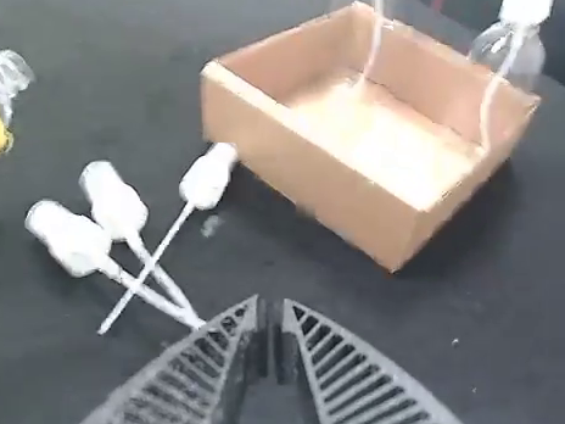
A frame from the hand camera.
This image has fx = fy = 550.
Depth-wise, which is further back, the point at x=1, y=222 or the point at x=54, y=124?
the point at x=54, y=124

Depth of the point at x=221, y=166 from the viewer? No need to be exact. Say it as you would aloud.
thirty-four centimetres

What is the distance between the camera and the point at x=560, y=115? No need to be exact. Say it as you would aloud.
forty-one centimetres

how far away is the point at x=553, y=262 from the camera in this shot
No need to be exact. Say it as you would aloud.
thirty-one centimetres

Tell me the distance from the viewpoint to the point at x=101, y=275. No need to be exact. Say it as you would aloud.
twenty-nine centimetres

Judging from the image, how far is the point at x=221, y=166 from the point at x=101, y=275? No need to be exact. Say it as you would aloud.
ten centimetres

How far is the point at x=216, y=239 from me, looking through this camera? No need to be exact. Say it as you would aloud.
thirty-one centimetres

